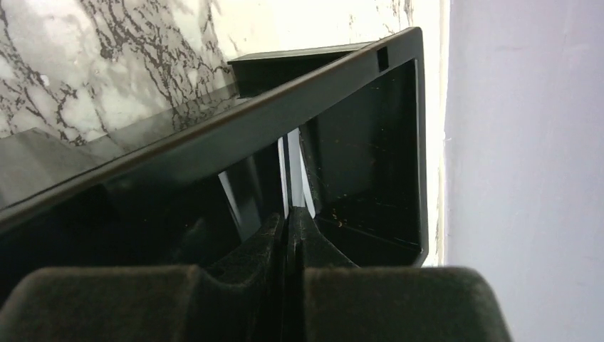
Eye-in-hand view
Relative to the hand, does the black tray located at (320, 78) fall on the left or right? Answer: right
